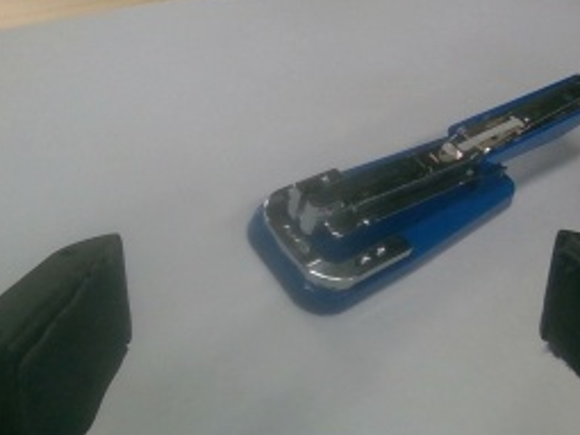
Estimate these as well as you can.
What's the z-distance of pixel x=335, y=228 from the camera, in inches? approx. 7.4 inches
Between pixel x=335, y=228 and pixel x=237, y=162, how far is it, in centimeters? approx. 7.8 centimeters
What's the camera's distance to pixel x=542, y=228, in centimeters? approx. 24.6 centimeters
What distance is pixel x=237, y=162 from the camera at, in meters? approx. 0.245 meters
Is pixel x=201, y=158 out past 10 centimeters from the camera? yep
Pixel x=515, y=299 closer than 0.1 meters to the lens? nope
